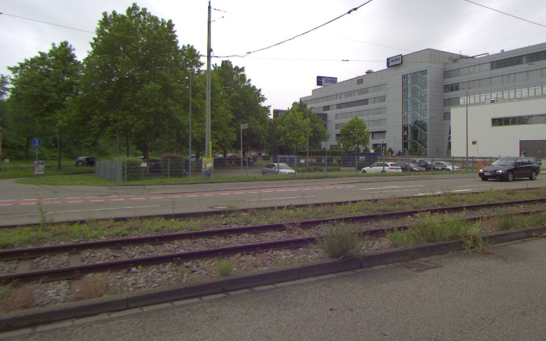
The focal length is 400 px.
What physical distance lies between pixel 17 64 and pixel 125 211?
38.3m

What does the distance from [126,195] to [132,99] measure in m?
22.9

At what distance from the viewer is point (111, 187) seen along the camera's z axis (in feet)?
63.7

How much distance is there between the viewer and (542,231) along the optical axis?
758 cm

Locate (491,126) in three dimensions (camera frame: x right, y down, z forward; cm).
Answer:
(3874, -756, 6867)

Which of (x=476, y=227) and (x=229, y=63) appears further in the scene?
(x=229, y=63)

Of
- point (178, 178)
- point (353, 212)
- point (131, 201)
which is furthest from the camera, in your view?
point (178, 178)

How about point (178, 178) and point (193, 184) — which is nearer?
point (193, 184)

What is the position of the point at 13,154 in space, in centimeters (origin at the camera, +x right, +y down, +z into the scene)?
(-4509, -287, 7232)

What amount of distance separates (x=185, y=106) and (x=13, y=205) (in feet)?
116

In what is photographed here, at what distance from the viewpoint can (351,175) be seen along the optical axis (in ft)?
85.0

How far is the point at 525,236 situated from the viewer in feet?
23.9

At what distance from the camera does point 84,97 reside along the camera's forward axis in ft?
122

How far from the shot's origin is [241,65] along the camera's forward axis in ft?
226

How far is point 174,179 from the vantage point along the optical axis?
21.7 metres

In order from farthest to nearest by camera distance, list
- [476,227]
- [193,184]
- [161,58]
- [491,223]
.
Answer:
[161,58], [193,184], [491,223], [476,227]

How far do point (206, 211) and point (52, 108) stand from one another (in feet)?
122

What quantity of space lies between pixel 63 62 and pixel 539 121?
221 ft

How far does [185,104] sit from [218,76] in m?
22.0

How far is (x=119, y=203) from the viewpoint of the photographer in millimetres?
12817

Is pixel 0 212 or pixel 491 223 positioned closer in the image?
pixel 491 223

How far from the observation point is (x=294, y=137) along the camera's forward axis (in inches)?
2756

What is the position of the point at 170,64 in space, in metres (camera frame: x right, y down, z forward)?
(-9.82, -9.76, 38.40)
